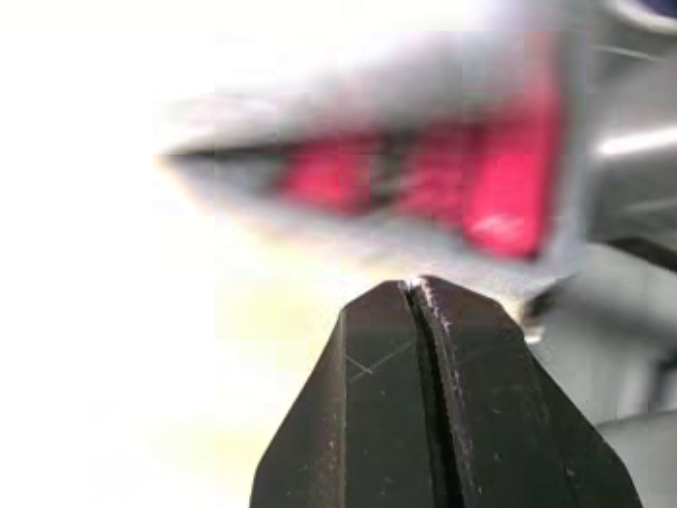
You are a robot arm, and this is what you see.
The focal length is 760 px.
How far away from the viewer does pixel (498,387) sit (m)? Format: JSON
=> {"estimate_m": 0.069}
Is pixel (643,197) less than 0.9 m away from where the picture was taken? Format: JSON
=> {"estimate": true}
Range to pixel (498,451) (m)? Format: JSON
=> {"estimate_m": 0.063}
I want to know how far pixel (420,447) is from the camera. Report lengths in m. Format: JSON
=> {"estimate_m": 0.063}
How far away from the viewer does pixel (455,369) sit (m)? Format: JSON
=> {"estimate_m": 0.071}
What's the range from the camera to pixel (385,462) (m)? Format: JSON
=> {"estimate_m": 0.062}
